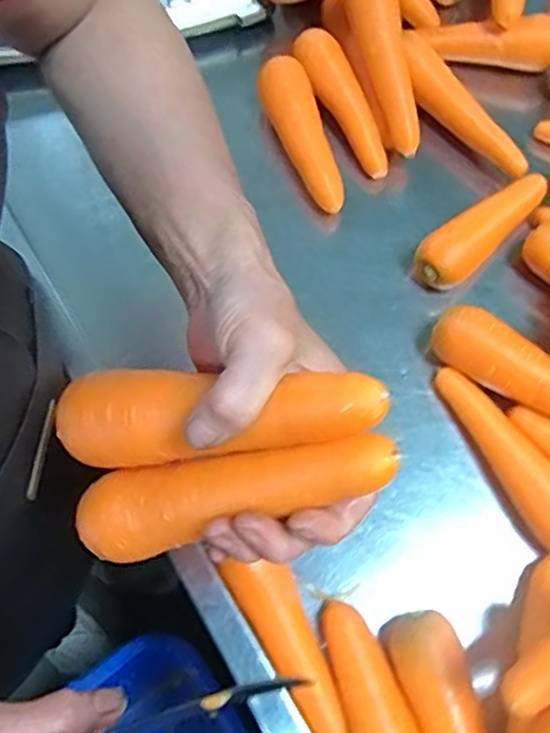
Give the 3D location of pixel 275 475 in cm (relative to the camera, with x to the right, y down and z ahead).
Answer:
(0.1, 4.5, 28.0)

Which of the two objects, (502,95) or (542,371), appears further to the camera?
(502,95)

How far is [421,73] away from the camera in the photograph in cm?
64.4

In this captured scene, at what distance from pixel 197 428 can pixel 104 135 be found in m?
0.183

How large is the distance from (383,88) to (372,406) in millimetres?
478

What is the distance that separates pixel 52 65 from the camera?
0.366 metres

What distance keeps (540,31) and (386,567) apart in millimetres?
549

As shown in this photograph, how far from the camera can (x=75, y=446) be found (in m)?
0.340

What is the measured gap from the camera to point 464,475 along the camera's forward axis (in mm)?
515

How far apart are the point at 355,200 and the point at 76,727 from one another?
1.599 feet

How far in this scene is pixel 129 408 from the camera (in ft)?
1.023

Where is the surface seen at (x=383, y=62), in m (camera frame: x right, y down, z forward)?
(0.104, -0.293, 0.635)

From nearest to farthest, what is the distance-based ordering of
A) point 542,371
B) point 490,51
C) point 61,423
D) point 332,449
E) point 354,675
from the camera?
point 332,449
point 61,423
point 354,675
point 542,371
point 490,51

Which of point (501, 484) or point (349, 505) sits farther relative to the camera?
point (501, 484)

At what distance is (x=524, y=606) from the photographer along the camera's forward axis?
46.2 cm

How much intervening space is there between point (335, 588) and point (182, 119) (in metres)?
0.325

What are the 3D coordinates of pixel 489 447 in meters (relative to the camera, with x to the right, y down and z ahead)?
(0.164, 0.061, 0.510)

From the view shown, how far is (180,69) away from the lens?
0.363 meters

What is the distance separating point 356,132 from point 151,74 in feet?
1.064

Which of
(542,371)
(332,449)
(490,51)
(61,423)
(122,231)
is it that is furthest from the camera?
(490,51)

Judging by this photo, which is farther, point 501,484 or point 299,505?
point 501,484

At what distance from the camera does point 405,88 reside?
24.66 inches

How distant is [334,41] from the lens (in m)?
0.648
